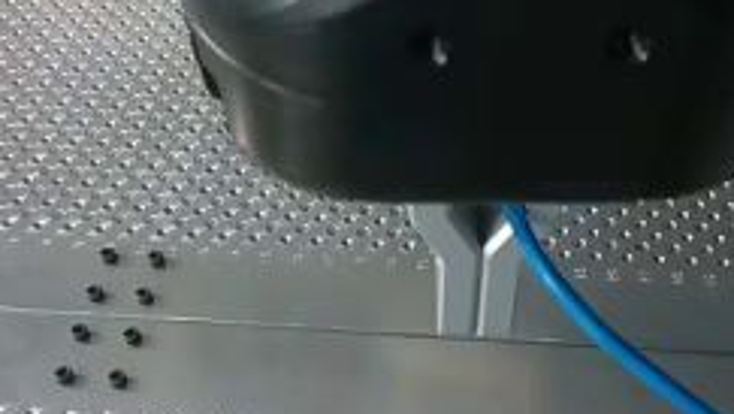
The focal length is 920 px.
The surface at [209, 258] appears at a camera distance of 584 mm.
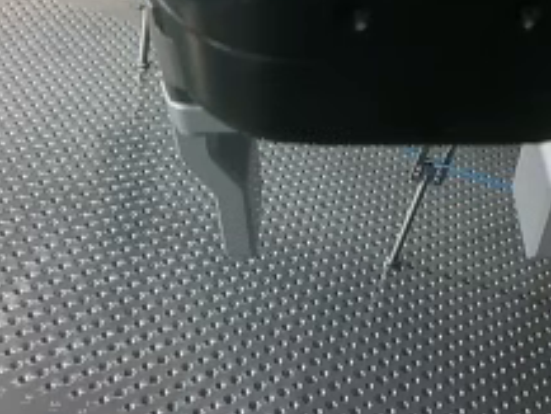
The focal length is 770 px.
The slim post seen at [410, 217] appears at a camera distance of 739 mm.
